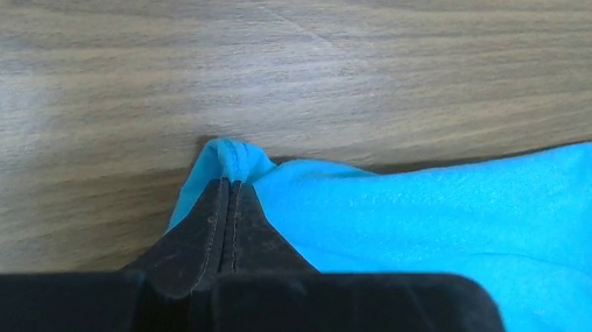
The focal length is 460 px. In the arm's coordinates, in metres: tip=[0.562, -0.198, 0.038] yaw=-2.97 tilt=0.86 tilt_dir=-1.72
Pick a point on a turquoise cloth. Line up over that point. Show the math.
Turquoise cloth: at (528, 224)
Where the gripper would land: (219, 182)
Error right in the picture ~ 0.140 m
Error up in the picture ~ -0.027 m
Picture right, in the arm's axes = (cos(yaw), sin(yaw)) = (cos(-2.97), sin(-2.97)) = (-0.985, -0.171)
Picture up, in the arm's axes = (-sin(yaw), cos(yaw)) = (0.171, -0.985)
Move = error right * picture right + error up * picture up = 0.140 * (-0.985, -0.171) + (-0.027) * (0.171, -0.985) = (-0.143, 0.003) m
New position = tip + move = (0.562, -0.198) + (-0.143, 0.003) = (0.419, -0.195) m
Length of the move = sqrt((-0.143)**2 + 0.003**2) = 0.143 m
Lined up to begin with (within 0.02 m)? 0.143 >= 0.02, so no
